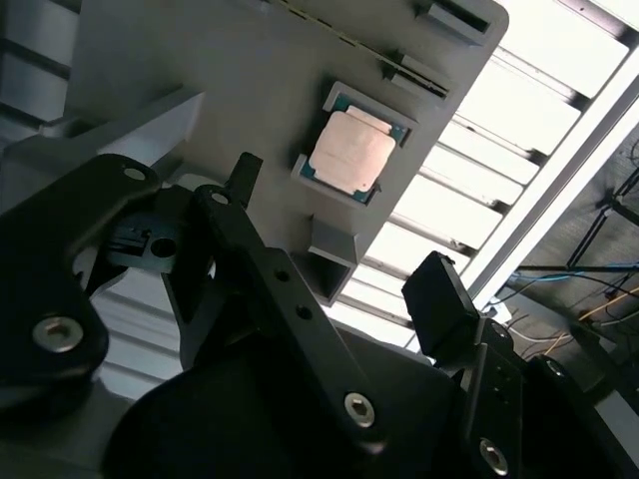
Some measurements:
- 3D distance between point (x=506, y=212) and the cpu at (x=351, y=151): 12.7 centimeters.
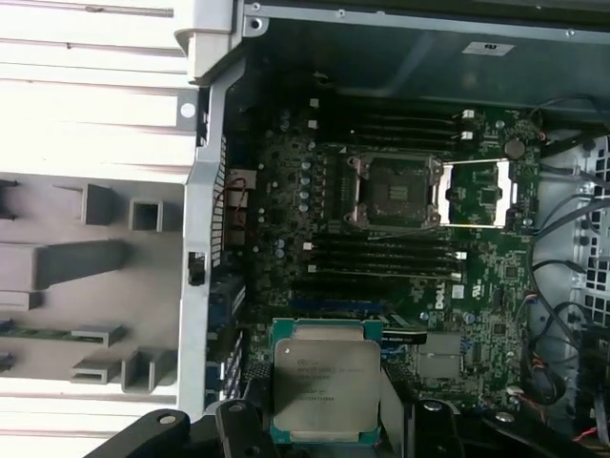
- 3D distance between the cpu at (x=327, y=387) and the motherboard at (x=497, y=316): 30.1 centimeters.
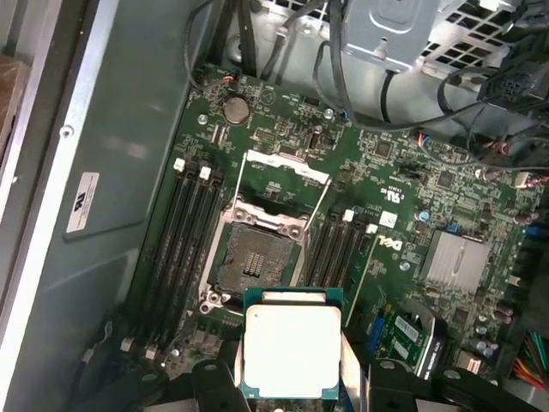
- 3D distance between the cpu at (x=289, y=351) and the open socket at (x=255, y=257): 13.7 centimeters.
